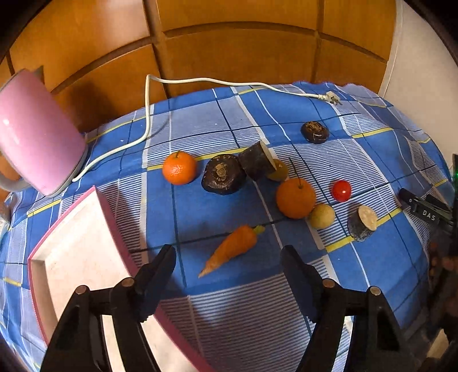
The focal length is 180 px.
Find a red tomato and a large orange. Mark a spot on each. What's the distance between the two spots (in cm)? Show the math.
Red tomato: pixel (342, 187), depth ≈ 16.5 cm
Large orange: pixel (296, 198), depth ≈ 15.2 cm
Difference in the image plane ≈ 6.6 cm
Depth difference = 16.5 - 15.2 = 1.3 cm
Distance = sqrt(difference in the image plane^2 + depth difference^2) = sqrt(6.6^2 + 1.3^2) = 6.7 cm
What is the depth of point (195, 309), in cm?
12.7
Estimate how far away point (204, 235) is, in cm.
16.4
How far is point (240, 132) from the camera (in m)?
0.246
